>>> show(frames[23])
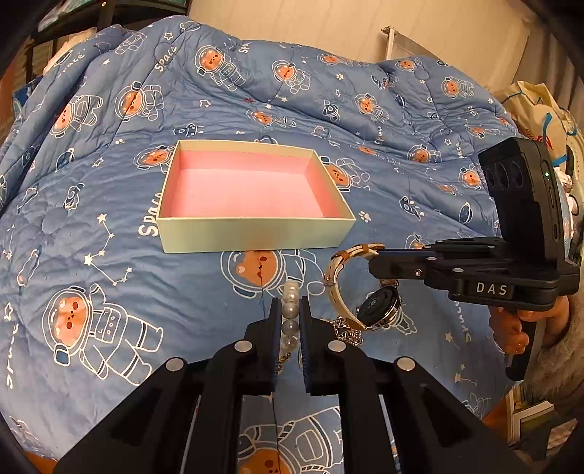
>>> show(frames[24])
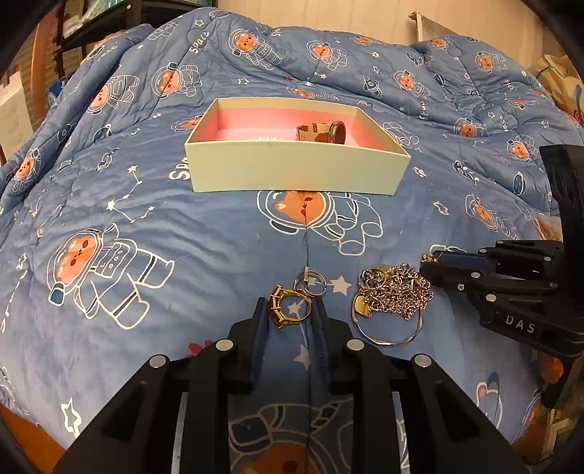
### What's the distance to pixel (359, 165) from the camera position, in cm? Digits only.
18

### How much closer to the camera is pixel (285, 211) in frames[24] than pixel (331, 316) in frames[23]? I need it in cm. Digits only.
3

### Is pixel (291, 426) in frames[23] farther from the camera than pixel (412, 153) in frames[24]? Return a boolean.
False

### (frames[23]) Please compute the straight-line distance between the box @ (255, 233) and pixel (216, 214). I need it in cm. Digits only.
7

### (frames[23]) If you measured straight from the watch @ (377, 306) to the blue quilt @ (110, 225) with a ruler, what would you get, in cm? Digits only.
28

